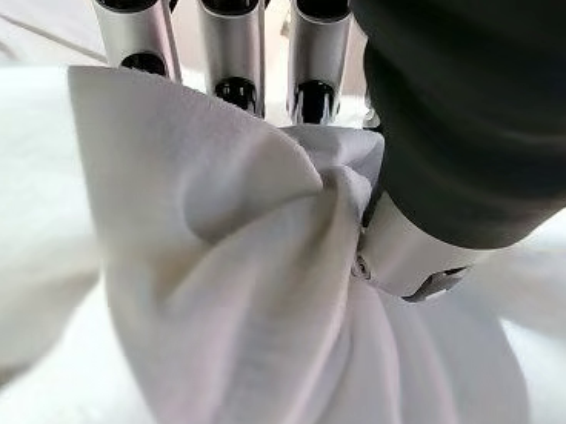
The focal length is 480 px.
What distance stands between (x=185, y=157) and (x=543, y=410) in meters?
0.109

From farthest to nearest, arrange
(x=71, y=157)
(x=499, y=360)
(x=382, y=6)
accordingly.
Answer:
(x=499, y=360) > (x=71, y=157) > (x=382, y=6)

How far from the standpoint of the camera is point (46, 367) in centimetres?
8.2

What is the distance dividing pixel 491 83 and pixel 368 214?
1.77 inches

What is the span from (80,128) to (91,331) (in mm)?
35

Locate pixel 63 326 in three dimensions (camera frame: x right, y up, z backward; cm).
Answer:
(-4.0, -2.1, -8.6)

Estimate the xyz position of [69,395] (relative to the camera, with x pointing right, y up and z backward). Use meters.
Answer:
(-0.034, -0.030, -0.076)

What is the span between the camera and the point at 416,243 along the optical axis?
8.3cm

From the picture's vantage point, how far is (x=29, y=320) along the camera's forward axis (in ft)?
0.283

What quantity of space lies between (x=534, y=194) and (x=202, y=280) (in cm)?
5.1

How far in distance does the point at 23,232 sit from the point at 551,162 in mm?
83

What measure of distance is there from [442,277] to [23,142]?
80 millimetres

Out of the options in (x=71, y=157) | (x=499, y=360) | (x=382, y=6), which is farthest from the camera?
(x=499, y=360)

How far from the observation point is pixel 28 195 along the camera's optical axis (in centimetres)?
8.4

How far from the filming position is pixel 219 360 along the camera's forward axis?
8.0 centimetres

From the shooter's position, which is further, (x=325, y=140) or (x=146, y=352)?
(x=325, y=140)

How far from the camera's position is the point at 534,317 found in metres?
0.130

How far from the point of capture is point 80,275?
3.31 inches

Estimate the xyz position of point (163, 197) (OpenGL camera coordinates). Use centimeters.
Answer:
(-2.1, 0.3, -8.3)

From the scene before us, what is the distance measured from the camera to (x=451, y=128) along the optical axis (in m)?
0.064

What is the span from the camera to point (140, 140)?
8.3 centimetres

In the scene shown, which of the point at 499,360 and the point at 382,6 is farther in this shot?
the point at 499,360
